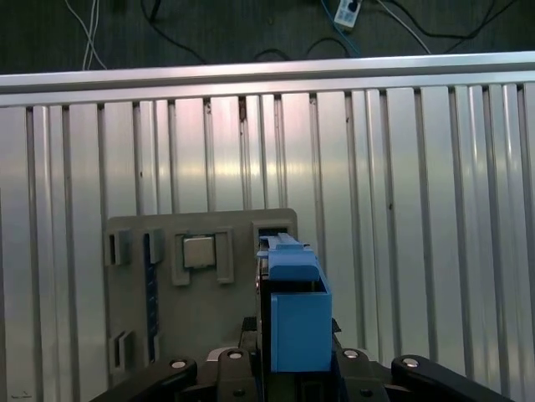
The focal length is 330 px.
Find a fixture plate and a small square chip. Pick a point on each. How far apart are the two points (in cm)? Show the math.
Fixture plate: pixel (201, 327), depth ≈ 35.8 cm
Small square chip: pixel (198, 250), depth ≈ 35.1 cm
Difference in the image plane ≈ 8.4 cm
Depth difference = 35.8 - 35.1 = 0.7 cm
Distance = sqrt(difference in the image plane^2 + depth difference^2) = sqrt(8.4^2 + 0.7^2) = 8.4 cm
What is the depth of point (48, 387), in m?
0.361
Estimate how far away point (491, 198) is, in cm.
37.6
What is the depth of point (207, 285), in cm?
35.9
